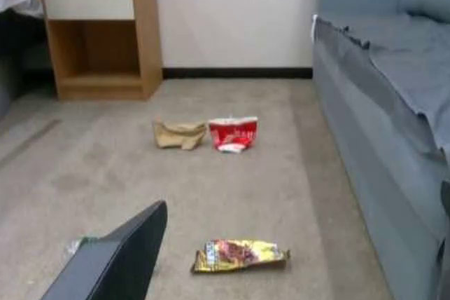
length of the crushed red-white cup: 156 mm.
length (the yellow-red snack wrapper): 198 mm.
the crushed red-white cup–the yellow-red snack wrapper distance: 497 mm.
proximity winner the crushed red-white cup vs the yellow-red snack wrapper: The yellow-red snack wrapper.
